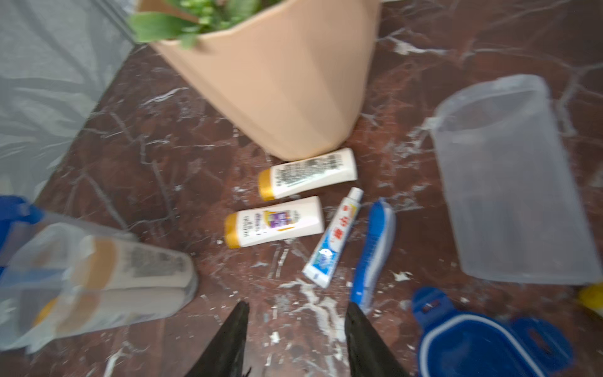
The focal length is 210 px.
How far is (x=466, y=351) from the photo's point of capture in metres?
0.177

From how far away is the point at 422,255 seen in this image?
0.691ft

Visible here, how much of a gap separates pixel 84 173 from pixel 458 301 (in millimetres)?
640

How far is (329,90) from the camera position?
175 mm

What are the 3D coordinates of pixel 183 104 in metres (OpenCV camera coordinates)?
(-0.218, -0.156, 0.418)

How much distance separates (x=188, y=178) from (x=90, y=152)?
29.5cm

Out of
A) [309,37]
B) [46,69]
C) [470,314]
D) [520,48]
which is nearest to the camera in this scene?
[309,37]

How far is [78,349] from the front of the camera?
0.291 meters

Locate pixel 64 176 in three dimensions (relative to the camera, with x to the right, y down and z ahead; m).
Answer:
(-0.491, -0.026, 0.451)

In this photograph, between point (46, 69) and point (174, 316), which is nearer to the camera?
point (174, 316)

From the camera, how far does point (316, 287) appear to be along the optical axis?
0.229 metres

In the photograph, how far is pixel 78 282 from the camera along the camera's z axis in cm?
15.4

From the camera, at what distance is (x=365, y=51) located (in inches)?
6.88

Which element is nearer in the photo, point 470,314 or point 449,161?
point 470,314

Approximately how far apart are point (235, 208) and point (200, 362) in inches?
9.46

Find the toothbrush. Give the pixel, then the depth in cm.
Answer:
(375, 247), 21.1 cm

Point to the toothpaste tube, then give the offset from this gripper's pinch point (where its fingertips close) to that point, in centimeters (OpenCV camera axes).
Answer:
(333, 238), offset (4.1, -0.1, 13.3)

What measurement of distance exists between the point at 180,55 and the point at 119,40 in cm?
69.2

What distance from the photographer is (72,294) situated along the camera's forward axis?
151 mm
